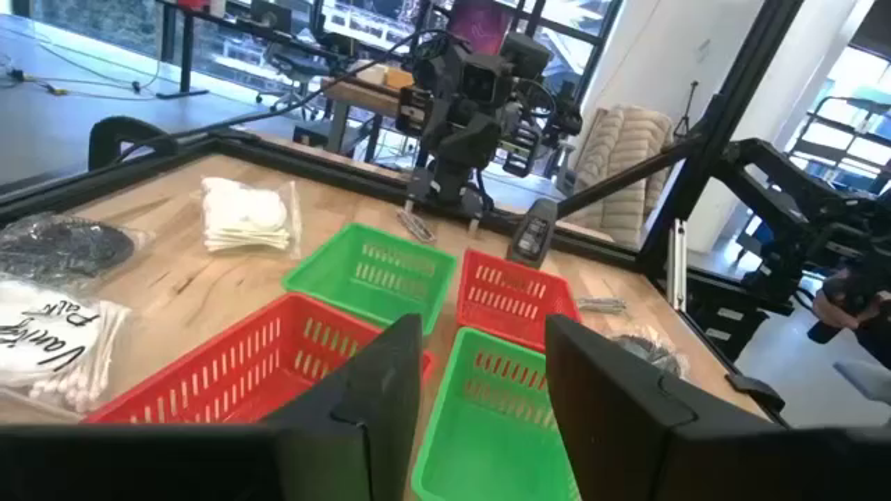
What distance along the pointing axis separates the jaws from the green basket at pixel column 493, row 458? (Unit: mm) 143 millimeters.
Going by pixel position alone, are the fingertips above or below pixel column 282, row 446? Above.
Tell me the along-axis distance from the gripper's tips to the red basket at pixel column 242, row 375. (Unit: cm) 13.9 centimeters.
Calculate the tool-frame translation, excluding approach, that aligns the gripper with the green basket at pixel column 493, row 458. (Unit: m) 0.020 meters to the right / 0.179 meters down.
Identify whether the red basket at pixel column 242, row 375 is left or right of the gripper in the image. Left.
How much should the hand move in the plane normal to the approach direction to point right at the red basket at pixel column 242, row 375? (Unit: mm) 138 millimeters to the left / 110 millimeters down.
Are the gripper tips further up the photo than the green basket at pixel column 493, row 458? Yes.
